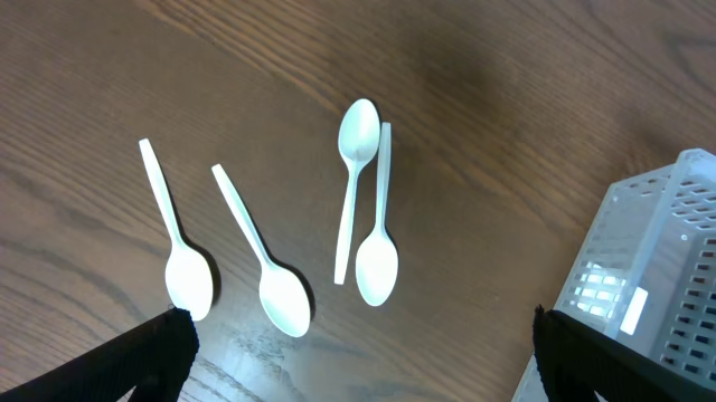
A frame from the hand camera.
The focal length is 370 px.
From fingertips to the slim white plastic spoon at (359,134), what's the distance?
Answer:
255 millimeters
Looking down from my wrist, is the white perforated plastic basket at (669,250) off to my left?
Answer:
nope
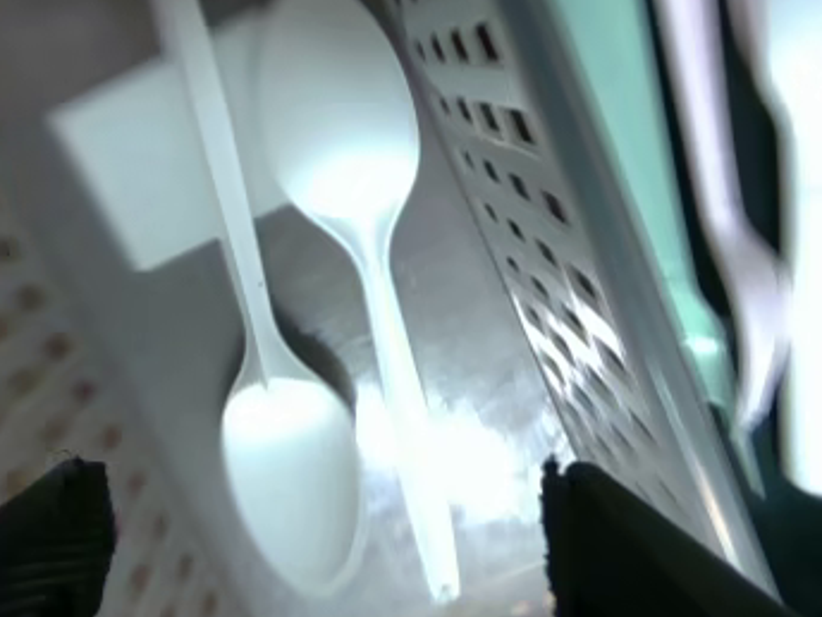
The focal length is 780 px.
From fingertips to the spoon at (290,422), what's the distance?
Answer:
116 millimeters
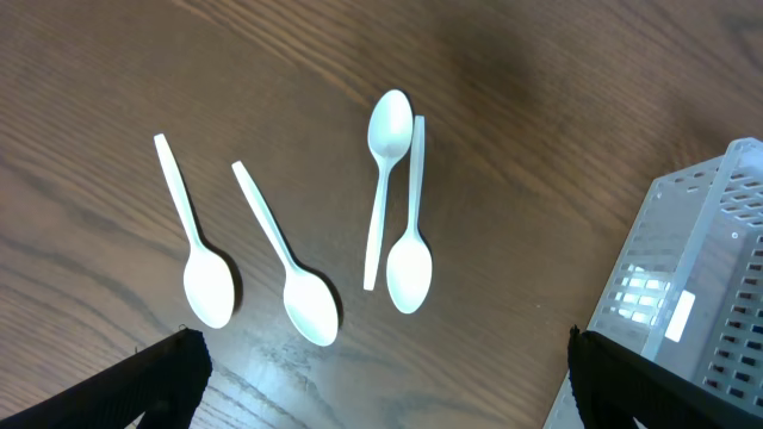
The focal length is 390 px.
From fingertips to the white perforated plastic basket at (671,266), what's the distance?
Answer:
267 millimeters
